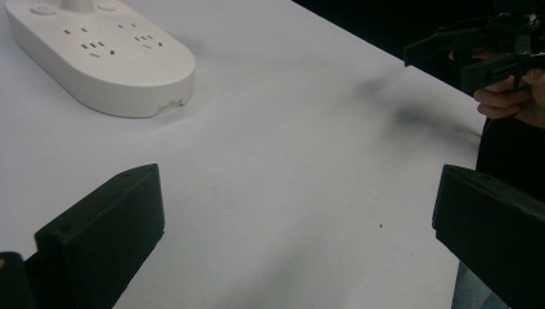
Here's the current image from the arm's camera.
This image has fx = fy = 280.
### For my depth test, please say which of the spot at <315, 191> and the spot at <513, 195> is the farther object.
spot at <315, 191>

### For the spot at <336, 242> and the spot at <104, 245>, which is farther from the camera?
spot at <336, 242>

### Which one is deeper in the image, the spot at <23, 161> or the spot at <455, 157>?
spot at <455, 157>

### I'd like to know the distance between the spot at <336, 242> and the spot at <104, 245>. Give it in centimetres. Digits only.
16.0

### Compute the depth of the spot at <66, 57> in camera coordinates. Give it in centimetres. Digits only.
19.8

### How far do you reckon the spot at <23, 161> is from the spot at <66, 57>? Give it in centimetres. Digits only.
8.0

